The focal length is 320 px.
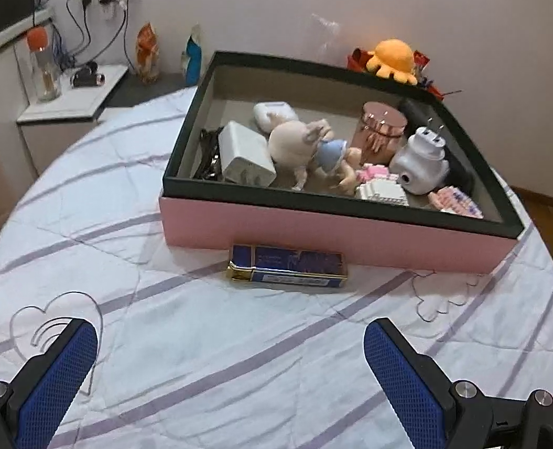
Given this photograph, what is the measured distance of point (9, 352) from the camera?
13.7 centimetres

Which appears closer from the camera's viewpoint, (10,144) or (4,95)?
(4,95)

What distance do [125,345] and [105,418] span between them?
0.046 metres

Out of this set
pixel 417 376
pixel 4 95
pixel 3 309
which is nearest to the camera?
pixel 417 376

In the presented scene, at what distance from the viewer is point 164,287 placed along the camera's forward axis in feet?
0.634

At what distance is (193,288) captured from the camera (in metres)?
0.197

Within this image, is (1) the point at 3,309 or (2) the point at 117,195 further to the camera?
(2) the point at 117,195

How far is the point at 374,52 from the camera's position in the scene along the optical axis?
39.93 inches

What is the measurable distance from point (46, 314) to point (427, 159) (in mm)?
325

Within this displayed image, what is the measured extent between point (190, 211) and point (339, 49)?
114.9cm

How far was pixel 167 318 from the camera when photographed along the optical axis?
0.180m

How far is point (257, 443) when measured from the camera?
5.57 inches

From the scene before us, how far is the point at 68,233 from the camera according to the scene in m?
0.203

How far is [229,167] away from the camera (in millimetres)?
238

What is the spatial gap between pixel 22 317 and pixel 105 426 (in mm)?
91

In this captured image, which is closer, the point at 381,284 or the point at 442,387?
the point at 442,387

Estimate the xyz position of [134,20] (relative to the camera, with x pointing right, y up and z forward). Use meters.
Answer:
(-0.487, 0.757, 0.929)

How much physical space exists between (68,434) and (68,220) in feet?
0.522

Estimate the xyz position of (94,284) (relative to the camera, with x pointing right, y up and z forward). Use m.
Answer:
(-0.117, -0.039, 0.182)

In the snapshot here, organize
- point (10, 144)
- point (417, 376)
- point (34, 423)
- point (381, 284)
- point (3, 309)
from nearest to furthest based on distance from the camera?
point (34, 423) → point (417, 376) → point (3, 309) → point (381, 284) → point (10, 144)

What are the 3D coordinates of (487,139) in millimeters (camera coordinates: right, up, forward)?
(1146, 443, 1417)

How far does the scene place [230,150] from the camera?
0.240m

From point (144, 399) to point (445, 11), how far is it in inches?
57.07
